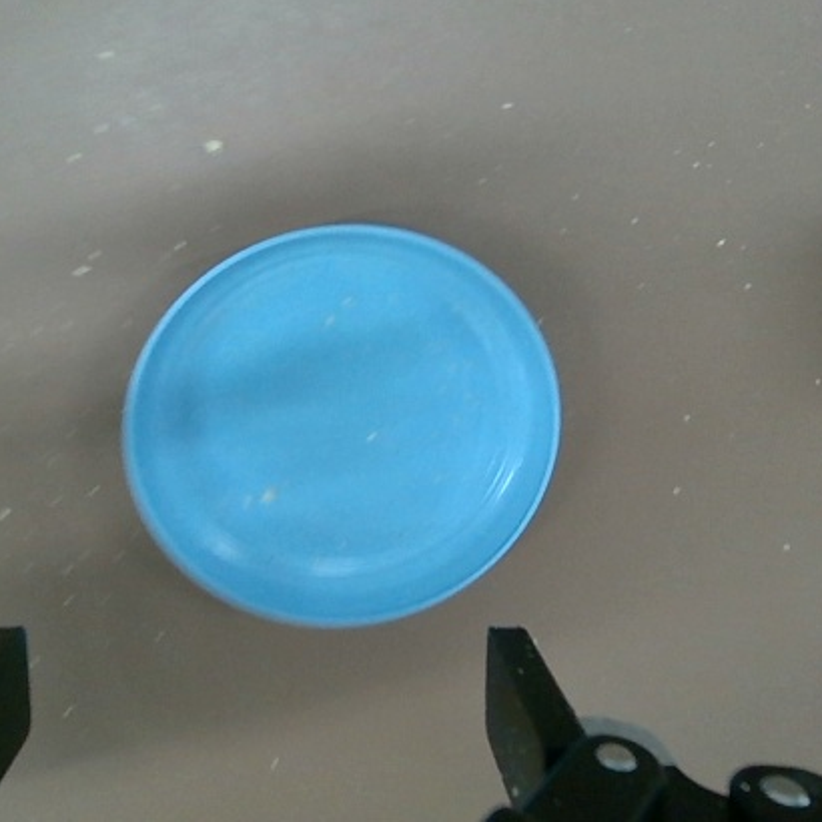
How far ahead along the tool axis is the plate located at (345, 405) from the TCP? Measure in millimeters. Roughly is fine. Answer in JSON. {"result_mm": 209}
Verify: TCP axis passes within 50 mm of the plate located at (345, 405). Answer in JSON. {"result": true}
